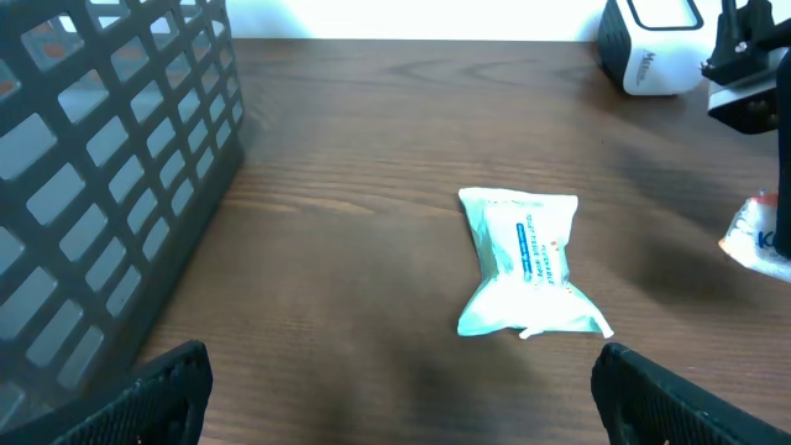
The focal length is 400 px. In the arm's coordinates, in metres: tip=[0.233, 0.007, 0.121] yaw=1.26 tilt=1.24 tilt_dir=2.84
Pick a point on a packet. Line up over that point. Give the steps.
Packet: at (525, 298)
Spot straight below the gripper: below the image
Gap right in the image ~ 0.070 m
Gap up in the image ~ 0.084 m
Image right, in the arm's axes = (cos(yaw), sin(yaw)) = (cos(1.26), sin(1.26)) = (0.306, 0.952)
Image up, in the arm's axes = (-sin(yaw), cos(yaw)) = (-0.952, 0.306)
Move = gap right * image right + gap up * image up = 0.070 * (0.306, 0.952) + 0.084 * (-0.952, 0.306) = (-0.059, 0.092) m
New position = tip + move = (0.233, 0.007) + (-0.059, 0.092) = (0.174, 0.099) m
Length of the move = sqrt((-0.059)**2 + 0.092**2) = 0.109 m
Lined up already (within 0.02 m)? 0.109 >= 0.02, so no
